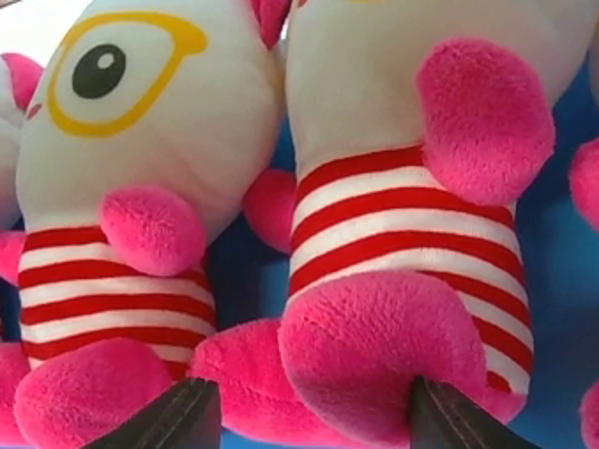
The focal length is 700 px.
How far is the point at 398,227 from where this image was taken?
17.1 cm

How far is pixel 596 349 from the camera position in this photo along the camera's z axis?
0.665 feet

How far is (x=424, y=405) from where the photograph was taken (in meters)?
0.127

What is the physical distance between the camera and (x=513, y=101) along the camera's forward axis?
162 mm

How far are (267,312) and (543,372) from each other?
0.332 ft

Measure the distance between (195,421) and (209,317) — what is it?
118mm

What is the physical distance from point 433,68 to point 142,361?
115 mm

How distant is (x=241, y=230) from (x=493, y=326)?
0.130m

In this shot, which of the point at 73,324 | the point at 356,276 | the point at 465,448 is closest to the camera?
the point at 465,448

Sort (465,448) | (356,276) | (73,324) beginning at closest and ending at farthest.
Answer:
(465,448), (356,276), (73,324)

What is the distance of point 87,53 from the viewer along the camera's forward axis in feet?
0.768

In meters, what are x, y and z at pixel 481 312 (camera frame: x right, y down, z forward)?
(0.044, 0.021, 0.165)

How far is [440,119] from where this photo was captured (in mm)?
170

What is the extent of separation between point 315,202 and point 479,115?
0.166ft

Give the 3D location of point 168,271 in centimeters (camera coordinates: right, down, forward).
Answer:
(-4.0, 1.5, 21.6)

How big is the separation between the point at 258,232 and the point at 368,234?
0.076m

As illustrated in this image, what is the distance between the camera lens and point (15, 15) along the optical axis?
45.9 cm

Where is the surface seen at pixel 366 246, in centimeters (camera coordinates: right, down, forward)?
(1.7, 0.6, 17.5)

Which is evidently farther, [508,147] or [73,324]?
[73,324]

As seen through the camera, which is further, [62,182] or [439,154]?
[62,182]

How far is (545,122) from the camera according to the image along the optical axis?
0.163 m

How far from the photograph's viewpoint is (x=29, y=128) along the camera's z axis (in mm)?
243
